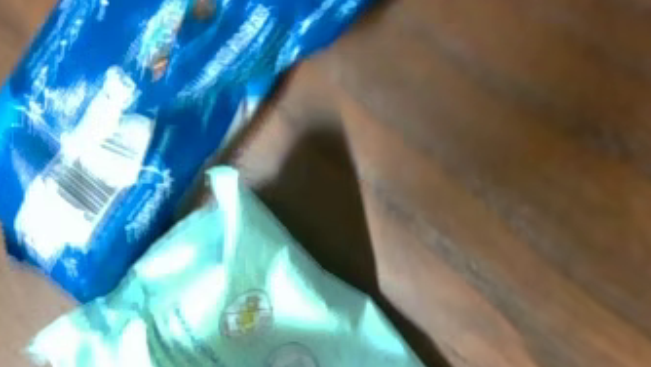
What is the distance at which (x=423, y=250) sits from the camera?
5.73 inches

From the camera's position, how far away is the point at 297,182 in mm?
152

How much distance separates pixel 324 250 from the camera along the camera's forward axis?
0.501 feet

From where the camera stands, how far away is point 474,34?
136 mm

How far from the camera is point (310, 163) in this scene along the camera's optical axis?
0.151 meters

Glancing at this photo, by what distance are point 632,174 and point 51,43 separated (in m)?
0.124

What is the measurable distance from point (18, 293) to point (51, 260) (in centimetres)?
4.6

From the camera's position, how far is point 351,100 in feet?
0.479

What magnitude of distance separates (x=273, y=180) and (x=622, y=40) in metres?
0.078

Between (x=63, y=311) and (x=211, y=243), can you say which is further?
(x=63, y=311)

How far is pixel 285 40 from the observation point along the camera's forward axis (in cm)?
13.1

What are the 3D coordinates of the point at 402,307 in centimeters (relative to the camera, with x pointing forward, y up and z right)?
(14.9, -2.9, 1.8)

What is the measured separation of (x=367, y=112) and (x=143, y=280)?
0.064 meters

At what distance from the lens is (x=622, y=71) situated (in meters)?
0.130

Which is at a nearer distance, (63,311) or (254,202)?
(254,202)

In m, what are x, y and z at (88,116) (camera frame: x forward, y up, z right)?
(0.135, 0.015, -0.052)

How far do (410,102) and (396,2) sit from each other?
2.1 cm

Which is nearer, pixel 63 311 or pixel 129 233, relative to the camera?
pixel 129 233

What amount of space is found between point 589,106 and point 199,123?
80 millimetres

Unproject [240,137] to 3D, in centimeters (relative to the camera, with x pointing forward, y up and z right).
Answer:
(15.5, 1.1, -2.1)

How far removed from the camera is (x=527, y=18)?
0.437ft
